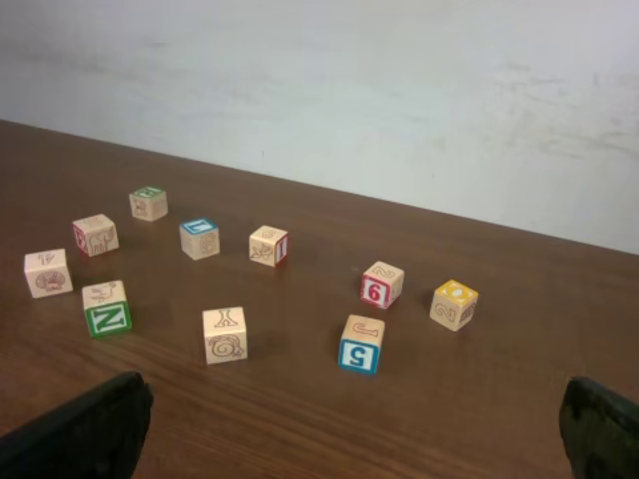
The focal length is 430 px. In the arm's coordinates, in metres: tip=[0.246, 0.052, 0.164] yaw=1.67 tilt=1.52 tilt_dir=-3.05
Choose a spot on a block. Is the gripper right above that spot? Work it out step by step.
Block: at (47, 273)
Going straight down, the gripper lands: below the image
Error right in the image ~ -0.251 m
Error up in the image ~ 0.244 m
Image right, in the arm's axes = (cos(yaw), sin(yaw)) = (cos(1.67), sin(1.67)) = (-0.099, 0.995)
Image up, in the arm's axes = (-sin(yaw), cos(yaw)) = (-0.995, -0.099)
Move = error right * image right + error up * image up = -0.251 * (-0.099, 0.995) + 0.244 * (-0.995, -0.099) = (-0.218, -0.274) m
Goal = tip + move = (0.246, 0.052) + (-0.218, -0.274) = (0.028, -0.222) m
Length of the move = sqrt((-0.218)**2 + (-0.274)**2) = 0.350 m
Lined up (within 0.02 m)? 0.350 >= 0.02, so no
